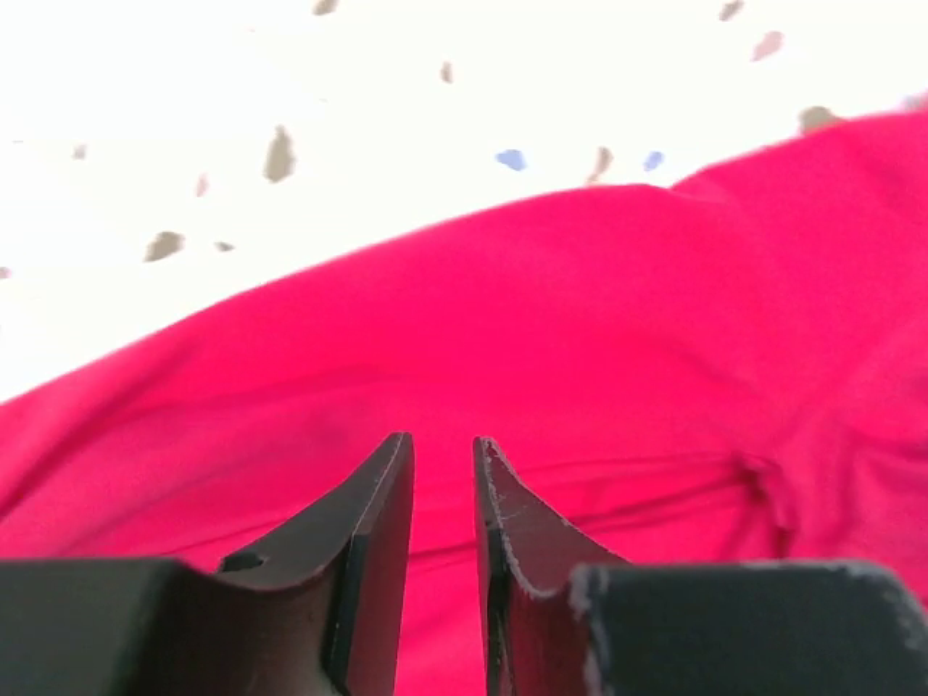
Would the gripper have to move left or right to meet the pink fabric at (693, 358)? right
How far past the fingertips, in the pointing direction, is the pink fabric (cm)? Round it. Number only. 6
